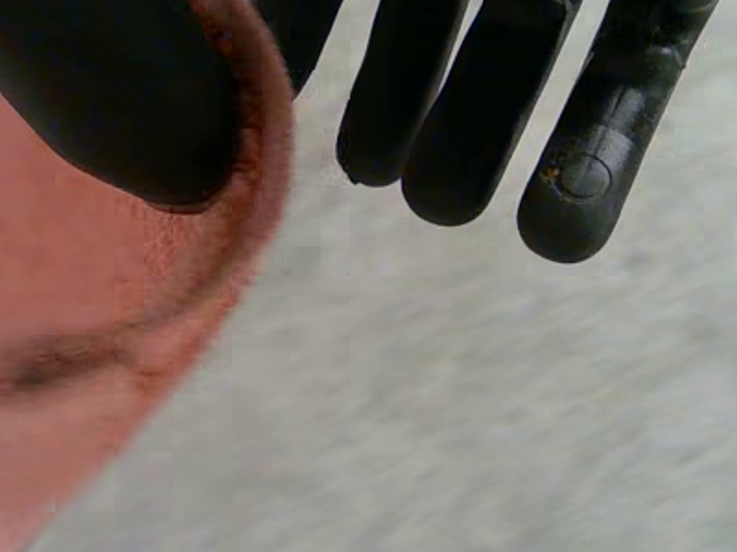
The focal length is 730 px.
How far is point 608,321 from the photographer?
56.9 centimetres

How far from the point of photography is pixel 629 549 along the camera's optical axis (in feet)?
1.811

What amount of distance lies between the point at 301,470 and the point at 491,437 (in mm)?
146

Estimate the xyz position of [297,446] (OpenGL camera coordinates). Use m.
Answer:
(-0.054, -0.130, -0.560)

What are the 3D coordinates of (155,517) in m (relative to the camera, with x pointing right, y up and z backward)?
(-0.162, -0.184, -0.554)

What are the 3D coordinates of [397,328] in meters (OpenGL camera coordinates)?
(0.022, -0.040, -0.569)

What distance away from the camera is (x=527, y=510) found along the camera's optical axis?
0.555 metres

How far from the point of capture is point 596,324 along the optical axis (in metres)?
0.569

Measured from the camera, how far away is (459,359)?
22.29 inches

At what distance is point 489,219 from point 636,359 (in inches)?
6.11

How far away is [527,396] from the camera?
564mm

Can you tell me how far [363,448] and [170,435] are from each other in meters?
0.149

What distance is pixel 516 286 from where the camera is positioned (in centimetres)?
57.2

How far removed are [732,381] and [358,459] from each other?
291 mm

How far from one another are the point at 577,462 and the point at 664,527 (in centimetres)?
7.8

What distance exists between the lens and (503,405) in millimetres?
563

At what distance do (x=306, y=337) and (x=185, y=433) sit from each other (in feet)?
0.389

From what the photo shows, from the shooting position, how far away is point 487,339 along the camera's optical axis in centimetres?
56.8
